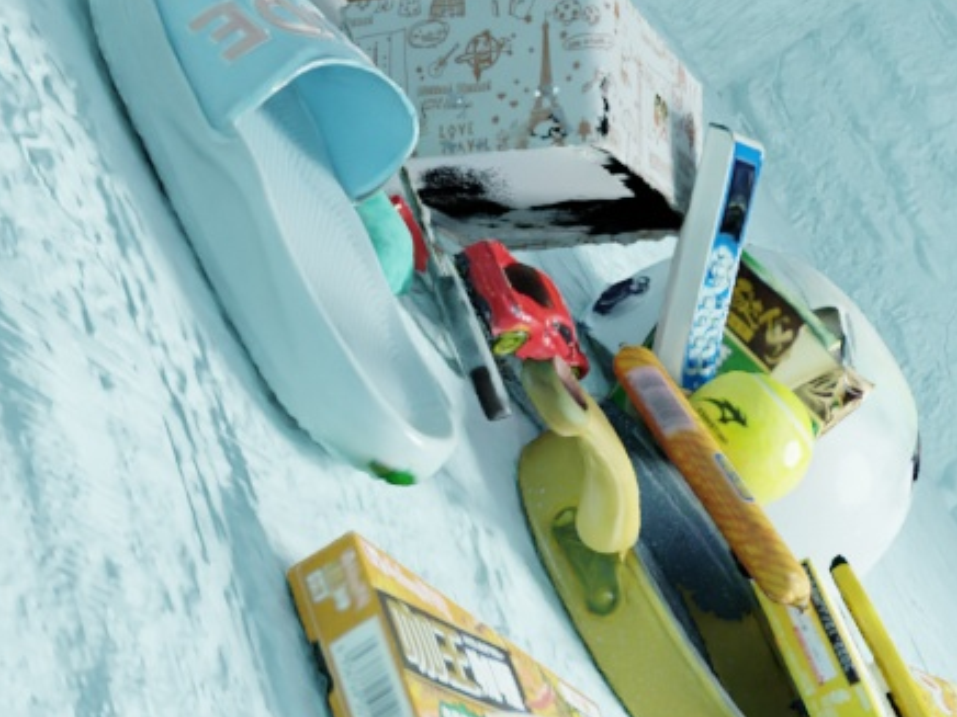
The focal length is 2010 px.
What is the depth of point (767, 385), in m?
0.98
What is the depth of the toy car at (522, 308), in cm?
90.8
